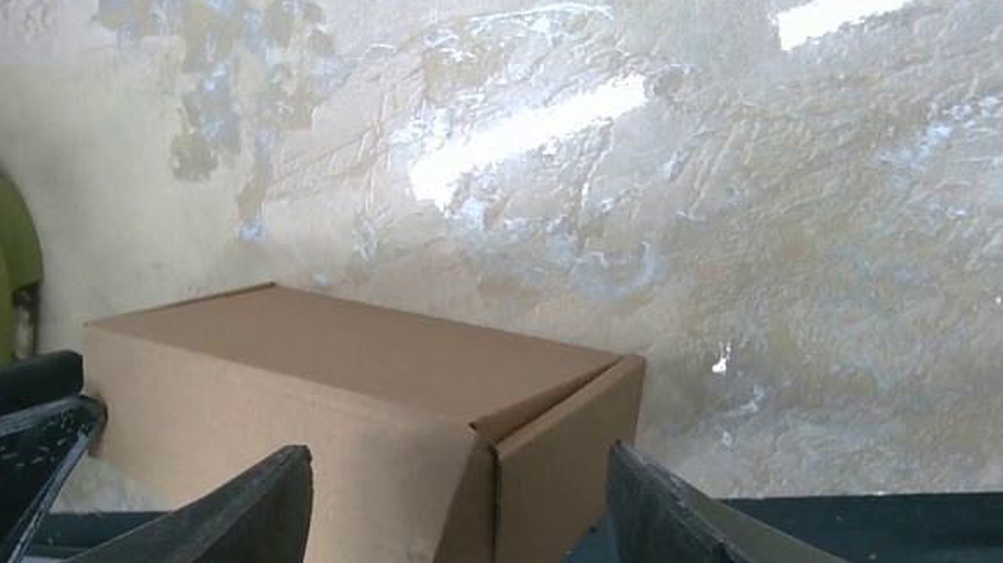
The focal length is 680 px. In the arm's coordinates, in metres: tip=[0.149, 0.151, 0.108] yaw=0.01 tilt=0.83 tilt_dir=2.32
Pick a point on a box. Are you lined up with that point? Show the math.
Box: pixel (330, 388)
Going straight down, the gripper lands at: (493, 440)
Error right in the image: about -0.047 m
Error up in the image: about 0.005 m
Image right, in the arm's axes = (cos(yaw), sin(yaw)) = (cos(0.01), sin(0.01)) = (1.000, 0.010)
Image up, in the arm's axes = (-sin(yaw), cos(yaw)) = (-0.010, 1.000)
Move = error right * image right + error up * image up = -0.047 * (1.000, 0.010) + 0.005 * (-0.010, 1.000) = (-0.047, 0.005) m
New position = tip + move = (0.149, 0.151) + (-0.047, 0.005) = (0.102, 0.156) m
Length of the move = sqrt((-0.047)^2 + 0.005^2) = 0.047 m
Lined up (within 0.02 m)? 0.047 >= 0.02, so no
